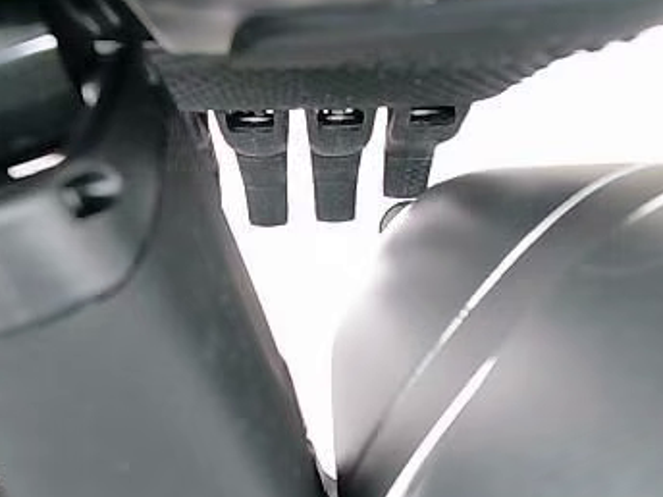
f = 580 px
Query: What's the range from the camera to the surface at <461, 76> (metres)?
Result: 0.081 metres.
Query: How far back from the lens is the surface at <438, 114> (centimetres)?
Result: 12.2 centimetres.
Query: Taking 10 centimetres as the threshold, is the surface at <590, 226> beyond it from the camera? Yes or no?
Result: No.
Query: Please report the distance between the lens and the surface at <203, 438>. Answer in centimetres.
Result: 6.8 centimetres.
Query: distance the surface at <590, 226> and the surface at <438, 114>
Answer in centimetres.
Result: 4.6 centimetres.
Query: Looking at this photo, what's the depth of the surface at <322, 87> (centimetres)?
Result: 8.5 centimetres.
